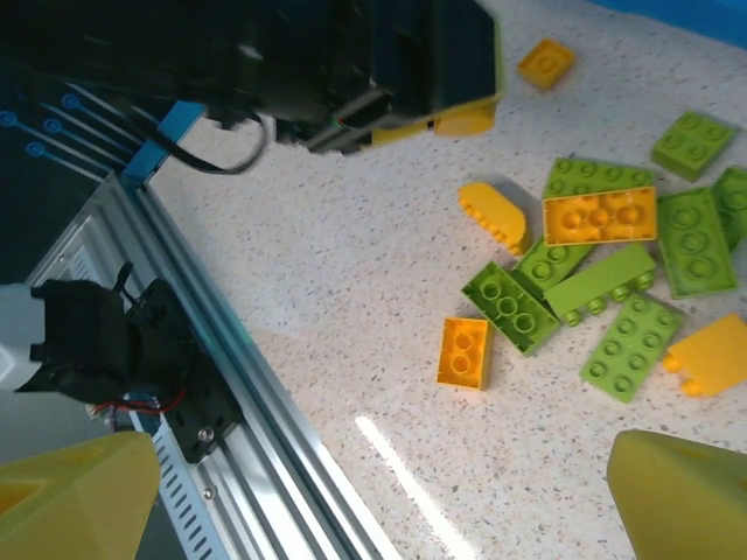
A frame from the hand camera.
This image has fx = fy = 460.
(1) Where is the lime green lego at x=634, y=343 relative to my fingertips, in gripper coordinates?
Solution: 158mm right; 85mm down; 168mm forward.
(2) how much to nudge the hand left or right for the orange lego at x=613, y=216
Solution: 146mm right.
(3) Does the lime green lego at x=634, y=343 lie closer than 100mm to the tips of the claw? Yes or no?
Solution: No.
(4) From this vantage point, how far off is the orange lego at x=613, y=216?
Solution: Around 282mm.
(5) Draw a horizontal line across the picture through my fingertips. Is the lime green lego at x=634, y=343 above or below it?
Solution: Above.
